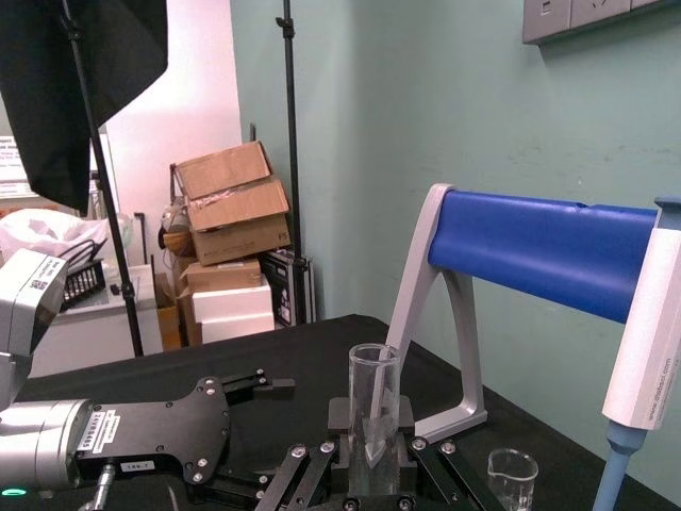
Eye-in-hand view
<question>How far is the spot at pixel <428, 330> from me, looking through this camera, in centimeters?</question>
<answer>112.7 centimeters</answer>
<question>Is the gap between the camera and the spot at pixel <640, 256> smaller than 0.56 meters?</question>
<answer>yes</answer>
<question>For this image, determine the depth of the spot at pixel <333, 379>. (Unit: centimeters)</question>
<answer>59.5 centimeters</answer>
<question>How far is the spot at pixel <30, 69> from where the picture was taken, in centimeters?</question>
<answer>89.2 centimeters</answer>
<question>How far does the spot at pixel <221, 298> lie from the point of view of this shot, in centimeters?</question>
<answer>167.8 centimeters</answer>
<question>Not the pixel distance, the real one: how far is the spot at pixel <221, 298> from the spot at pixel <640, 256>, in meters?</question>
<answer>1.589 meters</answer>
